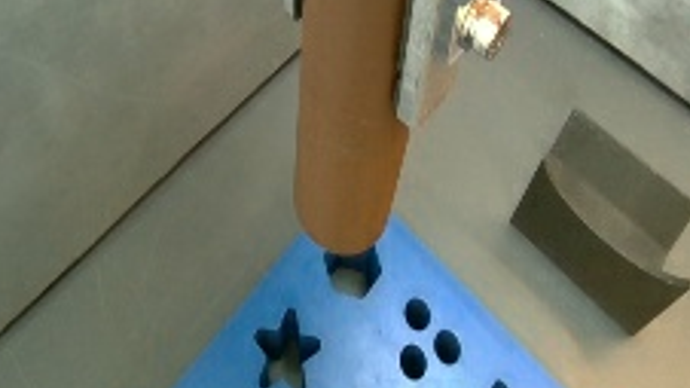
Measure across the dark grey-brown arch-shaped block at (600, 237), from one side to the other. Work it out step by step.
Physical size ≈ 11.2 cm
Edges: (569, 277), (653, 172)
Size in the image = √((653 − 569)² + (277 − 172)²) = 134 px
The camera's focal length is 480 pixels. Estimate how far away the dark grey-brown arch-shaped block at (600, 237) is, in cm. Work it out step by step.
Depth = focal length × physical size / size in the image = 480 × 11.2 / 134 = 40.1 cm
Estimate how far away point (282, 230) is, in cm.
42.5
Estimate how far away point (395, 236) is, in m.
0.370
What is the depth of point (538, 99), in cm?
51.4
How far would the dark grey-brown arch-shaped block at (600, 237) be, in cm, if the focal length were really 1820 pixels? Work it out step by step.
Depth = focal length × physical size / size in the image = 1820 × 11.2 / 134 = 152.1 cm
